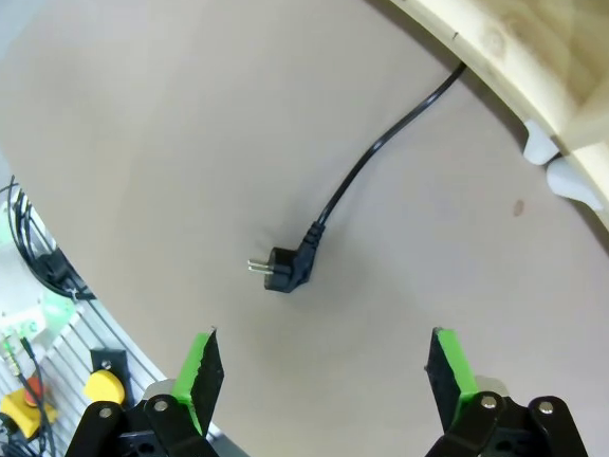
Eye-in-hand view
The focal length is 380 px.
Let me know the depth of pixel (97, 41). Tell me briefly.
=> It's 357 mm away.
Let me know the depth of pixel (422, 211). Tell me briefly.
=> It's 328 mm away.
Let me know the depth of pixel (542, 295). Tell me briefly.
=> It's 317 mm away.
